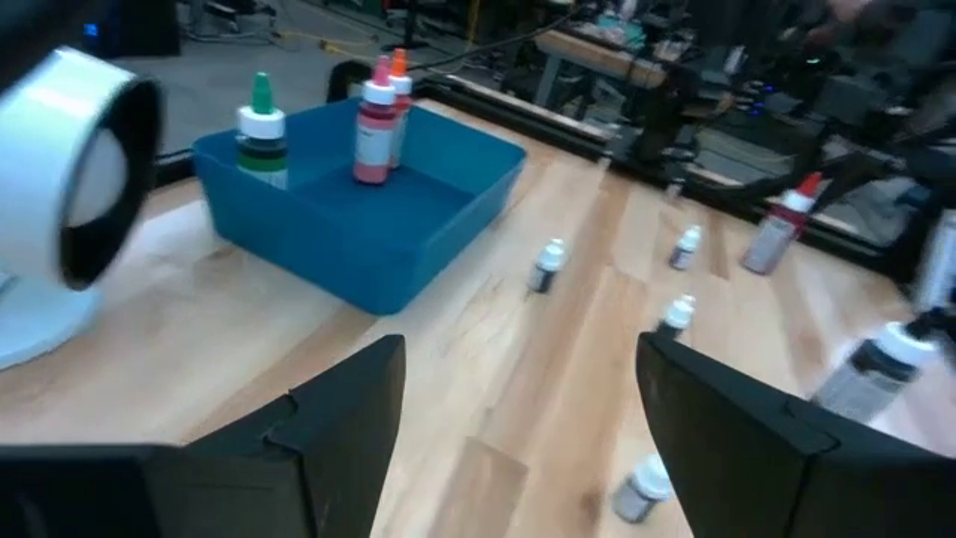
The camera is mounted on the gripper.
I need the approach-axis distance from the fingertips to the blue tray at 363,238. (Unit: m) Leave out the unit. 0.199
fingertips to the white cap at 652,480 under 0.3m? Yes or no? yes
State the lateral offset of the blue tray at 363,238 with respect to the gripper tips. (Unit: m) Leave out the unit. Count left as positive. 0.085
